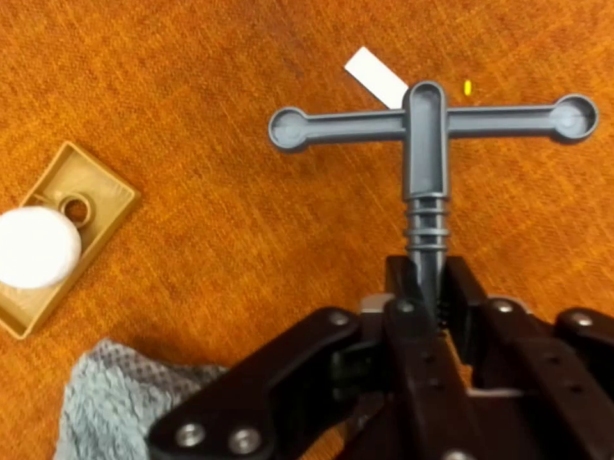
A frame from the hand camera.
Input: Find the depth of the white ball near (31,246).
[A] 9 cm
[B] 20 cm
[C] 42 cm
[D] 90 cm
Output: [B] 20 cm
Input: What depth does the camera see the tan tray near (104,191) at?
[A] 22 cm
[B] 46 cm
[C] 95 cm
[D] 11 cm
Output: [A] 22 cm
Input: If I'm looking through this camera, how far away is the white strip near (376,76)?
[A] 10 cm
[B] 21 cm
[C] 5 cm
Output: [B] 21 cm
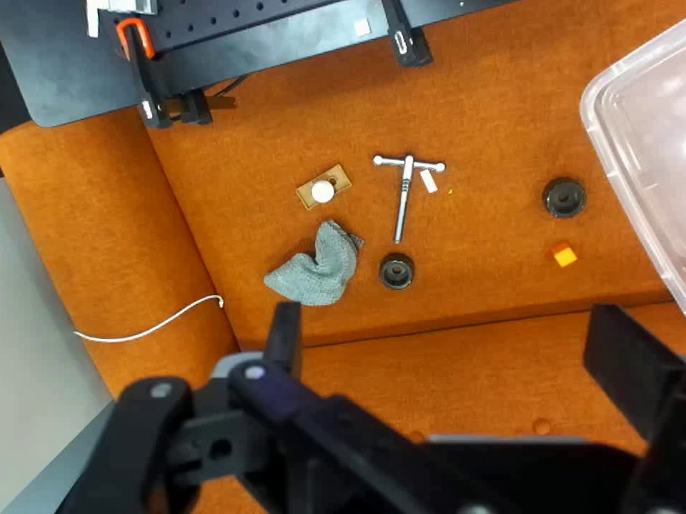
Input: Find the depth of the black table near (292,56).
[A] 53 cm
[B] 26 cm
[C] 108 cm
Output: [A] 53 cm
Input: What depth does the camera see the white ball near (323,190) at?
[A] 25 cm
[B] 38 cm
[C] 57 cm
[D] 85 cm
Output: [D] 85 cm
Input: If I'm looking through this camera, how far away is the storage box near (637,213)?
[A] 38 cm
[B] 69 cm
Output: [B] 69 cm
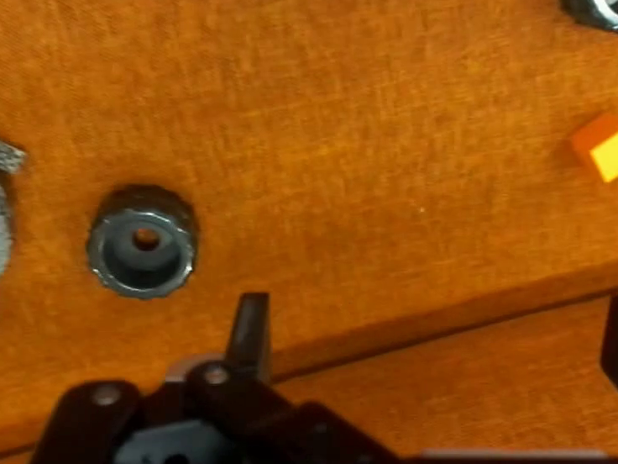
Input: Find the depth of pixel (157,222).
[A] 56 cm
[B] 33 cm
Output: [B] 33 cm
Input: What depth does the camera see the orange cube near (611,149) at?
[A] 366 cm
[B] 166 cm
[C] 76 cm
[D] 34 cm
Output: [D] 34 cm
Input: If I'm looking through this camera, how far away is pixel (377,290)?
[A] 27 cm
[B] 39 cm
Output: [B] 39 cm
